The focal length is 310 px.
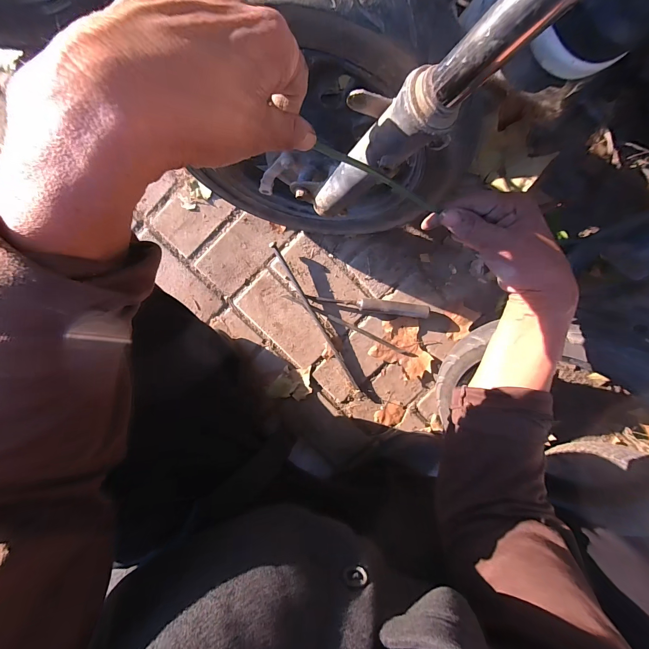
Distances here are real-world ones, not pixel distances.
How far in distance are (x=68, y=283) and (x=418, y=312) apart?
0.53 meters

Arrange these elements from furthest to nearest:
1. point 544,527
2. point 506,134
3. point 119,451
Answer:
point 506,134, point 544,527, point 119,451

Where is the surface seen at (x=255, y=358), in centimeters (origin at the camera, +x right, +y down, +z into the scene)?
(-13.2, 6.4, 58.6)

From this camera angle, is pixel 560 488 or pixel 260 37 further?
pixel 560 488

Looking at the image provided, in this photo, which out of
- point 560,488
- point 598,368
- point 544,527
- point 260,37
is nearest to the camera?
point 260,37

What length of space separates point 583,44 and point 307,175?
1.003 ft

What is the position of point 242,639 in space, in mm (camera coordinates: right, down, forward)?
(-36, 139, 136)

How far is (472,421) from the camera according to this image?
30.5 cm

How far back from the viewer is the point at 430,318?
59.4cm

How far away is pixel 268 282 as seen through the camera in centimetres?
57.3

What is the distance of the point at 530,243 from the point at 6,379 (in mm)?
361

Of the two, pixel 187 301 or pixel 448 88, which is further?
pixel 187 301

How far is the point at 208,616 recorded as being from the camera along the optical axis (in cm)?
14.3

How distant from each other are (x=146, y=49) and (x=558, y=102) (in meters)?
0.67

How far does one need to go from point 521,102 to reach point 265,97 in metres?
0.58

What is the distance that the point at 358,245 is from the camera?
57.2 cm

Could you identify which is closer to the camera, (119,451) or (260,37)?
(260,37)

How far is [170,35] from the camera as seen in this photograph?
11.5cm

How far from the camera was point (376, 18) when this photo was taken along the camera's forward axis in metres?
0.21

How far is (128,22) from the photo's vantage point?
0.11 m

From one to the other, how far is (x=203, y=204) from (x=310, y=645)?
0.58 meters

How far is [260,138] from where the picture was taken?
0.544ft

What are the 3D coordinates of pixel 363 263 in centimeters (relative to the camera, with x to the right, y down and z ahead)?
(7.4, -11.4, 57.7)
